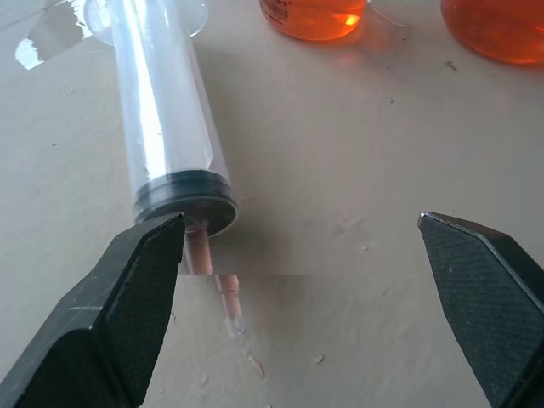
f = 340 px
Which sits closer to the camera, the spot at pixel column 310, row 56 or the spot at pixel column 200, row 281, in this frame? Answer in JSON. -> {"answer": "spot at pixel column 200, row 281"}
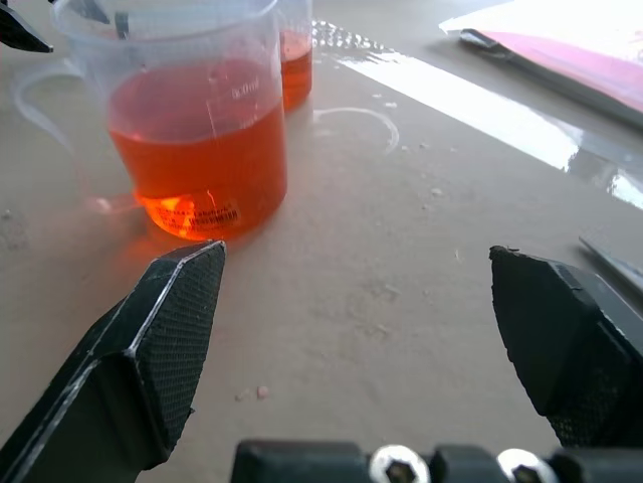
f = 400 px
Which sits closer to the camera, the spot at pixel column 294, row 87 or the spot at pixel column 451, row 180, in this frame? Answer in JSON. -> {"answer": "spot at pixel column 451, row 180"}
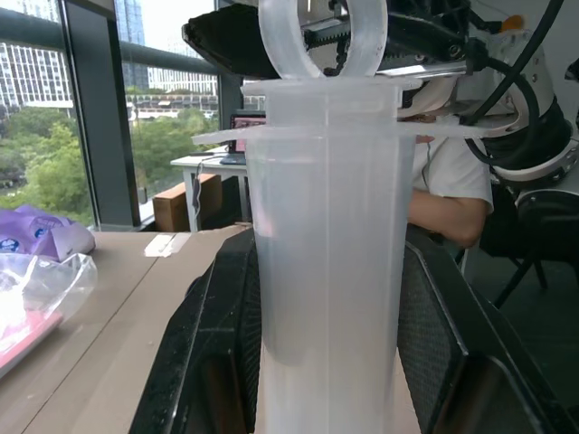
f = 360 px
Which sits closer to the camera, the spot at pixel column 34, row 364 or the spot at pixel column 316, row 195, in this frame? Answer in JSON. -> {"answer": "spot at pixel column 316, row 195"}
